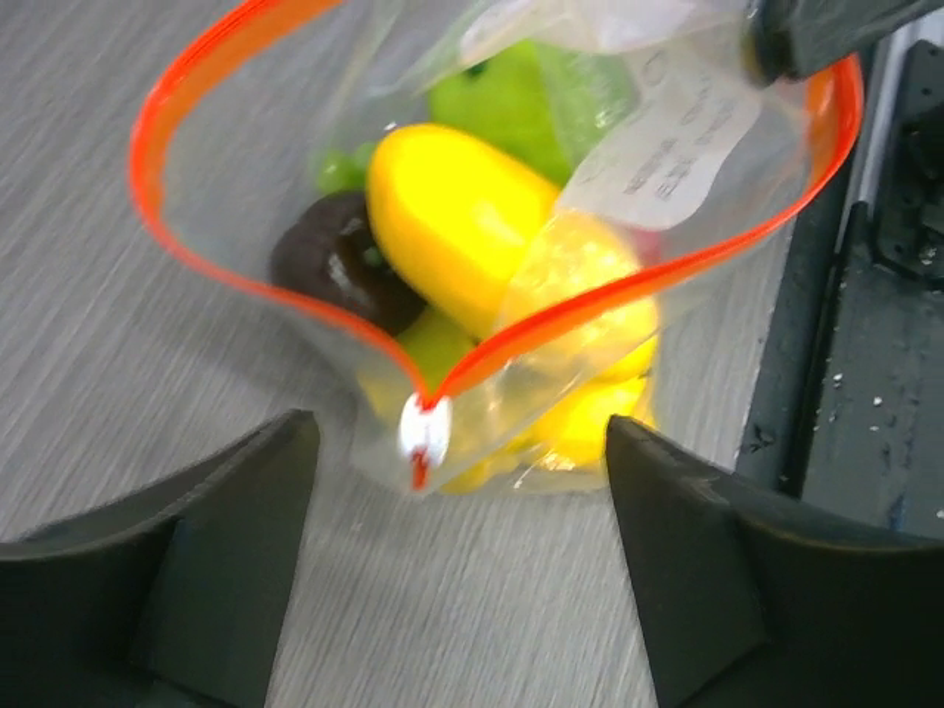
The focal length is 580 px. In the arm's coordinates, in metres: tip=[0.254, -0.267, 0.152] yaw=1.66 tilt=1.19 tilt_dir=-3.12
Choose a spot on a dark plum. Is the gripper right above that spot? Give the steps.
Dark plum: at (326, 258)
Spot straight below the gripper: (460, 428)
Error right in the image ≈ -0.041 m
Error up in the image ≈ 0.068 m
Image right, in the arm's axes = (cos(yaw), sin(yaw)) = (cos(1.66), sin(1.66)) = (-0.089, 0.996)
Image up, in the arm's axes = (-sin(yaw), cos(yaw)) = (-0.996, -0.089)
Move = error right × image right + error up × image up = -0.041 × (-0.089, 0.996) + 0.068 × (-0.996, -0.089) = (-0.064, -0.047) m
Target = tip + move = (0.254, -0.267) + (-0.064, -0.047) = (0.190, -0.314) m
Distance to move = √((-0.064)² + (-0.047)²) = 0.079 m
Lined up (within 0.02 m)? 0.079 ≥ 0.02, so no
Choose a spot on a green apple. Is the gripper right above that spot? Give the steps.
Green apple: at (539, 124)
Spot straight below the gripper: (460, 428)
Error right in the image ≈ 0.026 m
Error up in the image ≈ 0.102 m
Image right, in the arm's axes = (cos(yaw), sin(yaw)) = (cos(1.66), sin(1.66)) = (-0.089, 0.996)
Image up, in the arm's axes = (-sin(yaw), cos(yaw)) = (-0.996, -0.089)
Move = error right × image right + error up × image up = 0.026 × (-0.089, 0.996) + 0.102 × (-0.996, -0.089) = (-0.104, 0.017) m
Target = tip + move = (0.254, -0.267) + (-0.104, 0.017) = (0.150, -0.250) m
Distance to move = √((-0.104)² + 0.017²) = 0.105 m
Lined up (within 0.02 m)? 0.105 ≥ 0.02, so no
